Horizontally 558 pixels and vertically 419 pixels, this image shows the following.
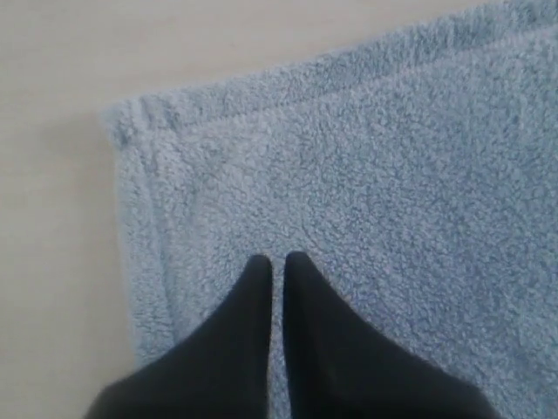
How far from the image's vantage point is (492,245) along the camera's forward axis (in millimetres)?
167

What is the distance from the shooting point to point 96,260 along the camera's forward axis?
0.183 meters

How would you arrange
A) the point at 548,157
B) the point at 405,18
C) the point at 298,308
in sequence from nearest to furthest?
the point at 298,308 < the point at 548,157 < the point at 405,18

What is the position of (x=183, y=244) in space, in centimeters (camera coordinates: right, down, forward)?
(-3.9, 2.3, 18.0)

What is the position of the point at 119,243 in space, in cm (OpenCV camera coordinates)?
(-6.7, 2.3, 18.3)

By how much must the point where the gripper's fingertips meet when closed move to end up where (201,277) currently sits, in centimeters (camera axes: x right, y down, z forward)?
(-3.3, 0.4, 5.6)

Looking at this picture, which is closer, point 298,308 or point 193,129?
point 298,308

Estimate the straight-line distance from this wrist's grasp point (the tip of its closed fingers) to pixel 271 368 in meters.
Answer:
0.061

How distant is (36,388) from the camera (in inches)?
6.78

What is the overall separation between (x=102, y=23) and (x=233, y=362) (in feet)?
0.652

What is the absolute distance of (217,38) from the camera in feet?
0.667

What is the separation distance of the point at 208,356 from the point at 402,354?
3.1 centimetres

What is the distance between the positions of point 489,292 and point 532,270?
0.060ft

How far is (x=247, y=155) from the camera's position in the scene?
18.5 cm

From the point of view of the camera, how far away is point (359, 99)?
18.6 centimetres

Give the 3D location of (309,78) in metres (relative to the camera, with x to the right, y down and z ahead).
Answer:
(0.014, -0.049, 0.190)

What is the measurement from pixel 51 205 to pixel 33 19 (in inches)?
3.87

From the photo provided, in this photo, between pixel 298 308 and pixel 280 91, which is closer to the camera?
pixel 298 308

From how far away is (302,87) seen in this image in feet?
0.622

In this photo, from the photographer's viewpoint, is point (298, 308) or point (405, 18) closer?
point (298, 308)

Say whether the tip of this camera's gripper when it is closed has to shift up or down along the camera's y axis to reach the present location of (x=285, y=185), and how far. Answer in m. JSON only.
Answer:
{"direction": "up", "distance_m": 0.034}

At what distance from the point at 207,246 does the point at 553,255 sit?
135 mm

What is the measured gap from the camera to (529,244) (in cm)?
16.6

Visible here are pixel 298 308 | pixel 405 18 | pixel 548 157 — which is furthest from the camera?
pixel 405 18

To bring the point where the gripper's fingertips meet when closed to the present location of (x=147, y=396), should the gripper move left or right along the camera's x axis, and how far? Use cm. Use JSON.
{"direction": "left", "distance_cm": 1.7}

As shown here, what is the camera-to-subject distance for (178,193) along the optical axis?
0.186 m

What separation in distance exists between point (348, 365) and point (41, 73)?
20.7 centimetres
